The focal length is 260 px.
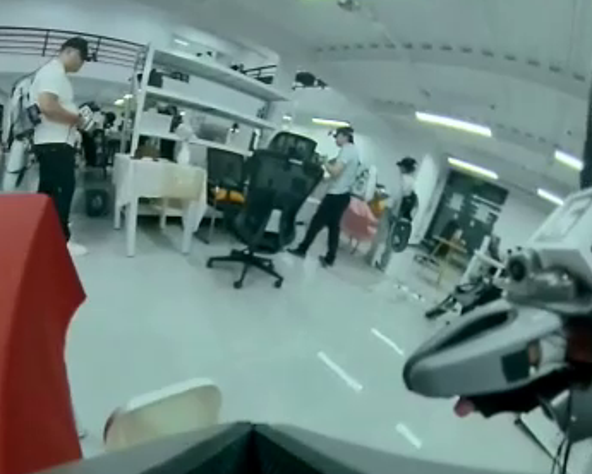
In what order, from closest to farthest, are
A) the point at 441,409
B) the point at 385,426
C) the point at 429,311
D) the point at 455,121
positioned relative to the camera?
the point at 385,426 < the point at 441,409 < the point at 429,311 < the point at 455,121

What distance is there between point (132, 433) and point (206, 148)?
2.922 meters

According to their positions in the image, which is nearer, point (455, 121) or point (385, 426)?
point (385, 426)

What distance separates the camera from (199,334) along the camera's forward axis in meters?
1.309

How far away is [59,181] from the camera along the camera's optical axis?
142.5 cm

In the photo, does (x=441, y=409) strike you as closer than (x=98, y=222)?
Yes

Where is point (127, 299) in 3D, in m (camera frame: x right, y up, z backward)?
(-1.025, -0.353, -1.344)

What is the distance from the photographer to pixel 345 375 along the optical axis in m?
1.408

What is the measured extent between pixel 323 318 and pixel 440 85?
169.55 inches

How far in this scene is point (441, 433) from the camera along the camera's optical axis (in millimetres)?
1175

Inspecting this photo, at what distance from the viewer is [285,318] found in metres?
1.783

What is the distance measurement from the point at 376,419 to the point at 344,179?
98.13 inches

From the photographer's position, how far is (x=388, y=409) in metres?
1.247

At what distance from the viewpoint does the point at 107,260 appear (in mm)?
1690

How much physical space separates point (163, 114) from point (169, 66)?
0.565 meters

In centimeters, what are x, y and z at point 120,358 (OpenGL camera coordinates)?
(-79.9, -53.4, -92.8)

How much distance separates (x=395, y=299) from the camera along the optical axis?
2.947 meters

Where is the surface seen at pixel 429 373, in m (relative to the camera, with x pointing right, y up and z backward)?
(0.086, -0.079, -0.141)

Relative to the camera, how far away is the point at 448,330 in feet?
0.586

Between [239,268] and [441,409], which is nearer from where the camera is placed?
[441,409]

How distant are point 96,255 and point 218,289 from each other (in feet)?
3.441

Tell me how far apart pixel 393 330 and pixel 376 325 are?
0.624ft

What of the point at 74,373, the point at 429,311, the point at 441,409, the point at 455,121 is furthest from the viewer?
the point at 455,121
